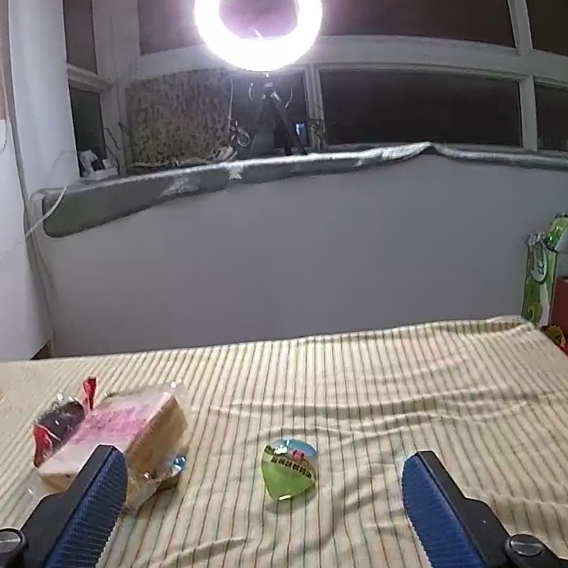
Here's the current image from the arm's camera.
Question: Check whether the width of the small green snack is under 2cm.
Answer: Nope.

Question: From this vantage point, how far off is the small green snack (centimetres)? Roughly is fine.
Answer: 28cm.

